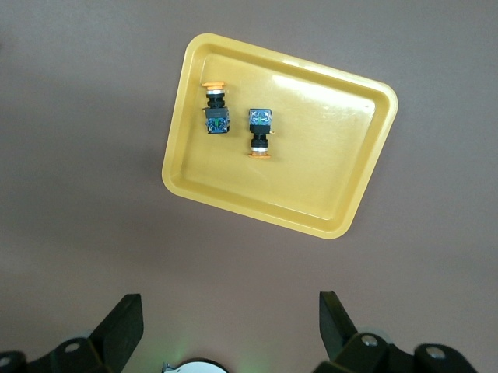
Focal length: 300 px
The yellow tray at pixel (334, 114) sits 484 mm from the camera.
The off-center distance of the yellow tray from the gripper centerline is 149 mm right.
